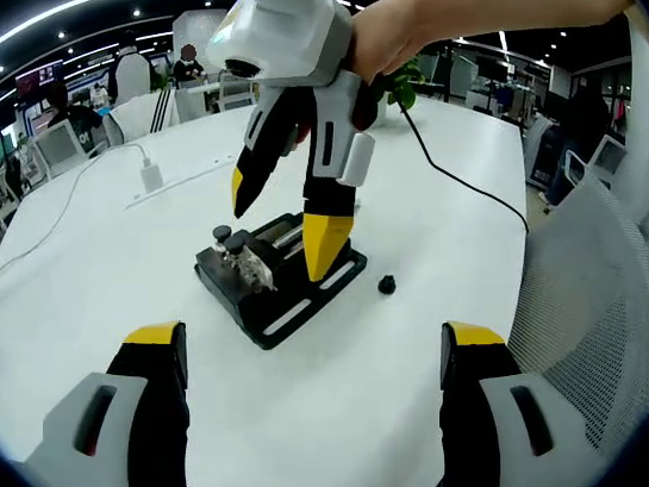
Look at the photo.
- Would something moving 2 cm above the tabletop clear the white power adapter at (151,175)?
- No
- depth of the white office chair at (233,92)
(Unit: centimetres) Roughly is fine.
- Around 300 cm
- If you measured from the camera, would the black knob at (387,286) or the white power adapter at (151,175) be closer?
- The black knob
